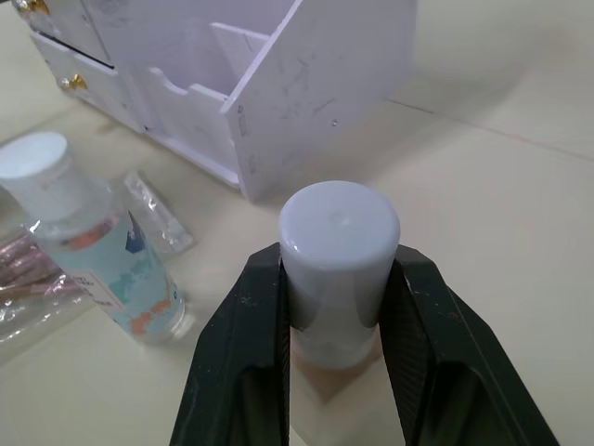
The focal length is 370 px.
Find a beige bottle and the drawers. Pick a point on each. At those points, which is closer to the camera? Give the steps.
Beige bottle: at (340, 269), depth: about 6.9 cm
Drawers: at (66, 57), depth: about 27.4 cm
Compare the depths: 6.9 < 27.4
Answer: beige bottle
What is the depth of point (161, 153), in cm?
24.8
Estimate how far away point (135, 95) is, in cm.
24.6
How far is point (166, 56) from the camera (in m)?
0.246
